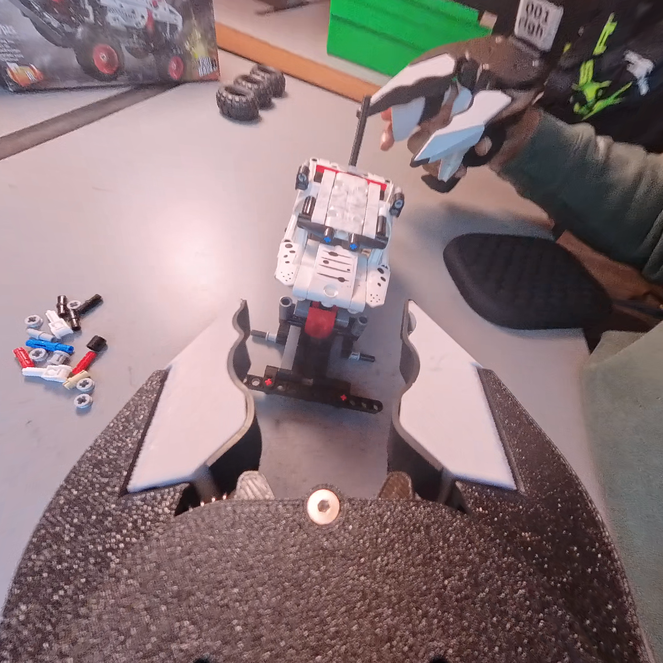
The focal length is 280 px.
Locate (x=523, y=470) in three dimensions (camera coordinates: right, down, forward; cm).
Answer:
(4.3, 3.1, 6.2)

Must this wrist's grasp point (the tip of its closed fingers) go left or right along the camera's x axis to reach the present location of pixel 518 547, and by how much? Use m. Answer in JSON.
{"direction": "right", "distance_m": 0.034}

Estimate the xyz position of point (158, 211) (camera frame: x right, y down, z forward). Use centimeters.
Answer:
(-16.1, -11.2, 25.9)

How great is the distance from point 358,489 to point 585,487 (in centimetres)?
16.7

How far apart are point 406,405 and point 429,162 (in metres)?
0.227

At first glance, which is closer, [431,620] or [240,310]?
[431,620]

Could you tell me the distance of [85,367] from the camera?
17.1 cm

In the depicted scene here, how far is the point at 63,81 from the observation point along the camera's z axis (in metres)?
0.327

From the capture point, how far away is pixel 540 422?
221 mm

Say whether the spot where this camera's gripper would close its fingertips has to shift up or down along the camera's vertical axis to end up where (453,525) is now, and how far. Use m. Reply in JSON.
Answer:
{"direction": "down", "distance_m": 0.049}

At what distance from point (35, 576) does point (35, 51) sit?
1.655 feet

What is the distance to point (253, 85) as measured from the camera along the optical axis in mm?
401

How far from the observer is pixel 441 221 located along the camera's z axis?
0.353 m

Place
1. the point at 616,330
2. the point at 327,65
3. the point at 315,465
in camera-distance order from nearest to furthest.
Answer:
the point at 315,465 < the point at 616,330 < the point at 327,65

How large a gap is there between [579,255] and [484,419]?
2.011 ft

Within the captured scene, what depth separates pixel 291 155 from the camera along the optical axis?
1.198 feet

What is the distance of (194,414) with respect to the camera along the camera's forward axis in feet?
0.246

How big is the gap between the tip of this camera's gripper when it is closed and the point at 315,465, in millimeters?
98

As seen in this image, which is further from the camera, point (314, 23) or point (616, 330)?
point (314, 23)

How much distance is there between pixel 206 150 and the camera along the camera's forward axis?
0.329 m

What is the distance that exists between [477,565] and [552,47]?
378mm

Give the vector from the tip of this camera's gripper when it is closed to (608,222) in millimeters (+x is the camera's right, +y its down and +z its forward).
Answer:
(324, -113, 173)

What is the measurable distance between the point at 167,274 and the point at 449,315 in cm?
24.9

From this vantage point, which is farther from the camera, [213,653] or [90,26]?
[90,26]

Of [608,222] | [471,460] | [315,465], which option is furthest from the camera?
[608,222]

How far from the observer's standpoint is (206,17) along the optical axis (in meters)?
0.381

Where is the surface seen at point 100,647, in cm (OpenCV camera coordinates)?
(-3.1, 4.2, 3.7)
